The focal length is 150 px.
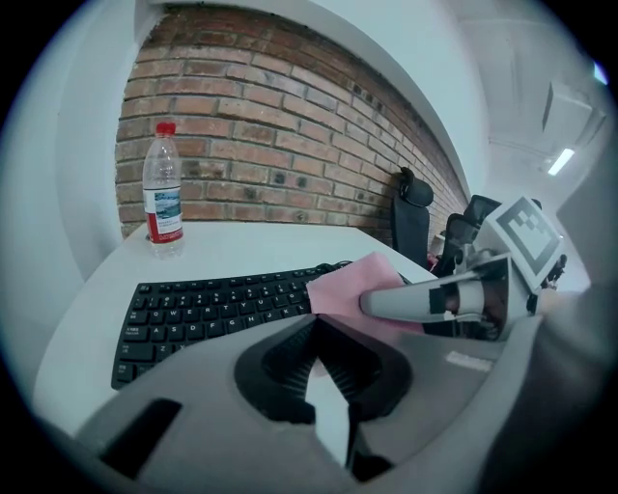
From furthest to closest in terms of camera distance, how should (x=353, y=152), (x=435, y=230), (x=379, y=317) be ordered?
(x=435, y=230), (x=353, y=152), (x=379, y=317)

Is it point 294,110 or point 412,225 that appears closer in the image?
point 294,110

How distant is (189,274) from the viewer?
19.2 centimetres

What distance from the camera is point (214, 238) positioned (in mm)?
310

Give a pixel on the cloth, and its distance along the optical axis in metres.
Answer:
(352, 285), 0.150 metres

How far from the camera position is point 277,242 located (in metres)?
0.362

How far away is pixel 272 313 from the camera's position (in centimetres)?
14.8

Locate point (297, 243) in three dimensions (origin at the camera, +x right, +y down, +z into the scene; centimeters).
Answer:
(-3.8, -0.5, 38.4)

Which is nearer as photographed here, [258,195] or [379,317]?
[379,317]

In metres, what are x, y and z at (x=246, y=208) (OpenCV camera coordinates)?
(-0.206, -0.116, 0.429)

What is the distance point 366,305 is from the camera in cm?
13.0

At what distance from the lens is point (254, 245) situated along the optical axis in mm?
325

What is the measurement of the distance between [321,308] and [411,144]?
961 millimetres

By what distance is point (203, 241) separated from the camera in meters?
0.286

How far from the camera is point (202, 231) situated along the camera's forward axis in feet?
1.077

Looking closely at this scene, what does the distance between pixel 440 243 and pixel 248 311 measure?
210.3cm

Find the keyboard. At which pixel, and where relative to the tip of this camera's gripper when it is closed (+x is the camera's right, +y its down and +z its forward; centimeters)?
[212, 310], offset (-11.2, 1.4, 1.8)

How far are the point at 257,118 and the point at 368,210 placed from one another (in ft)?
1.949

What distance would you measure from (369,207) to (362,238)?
223mm
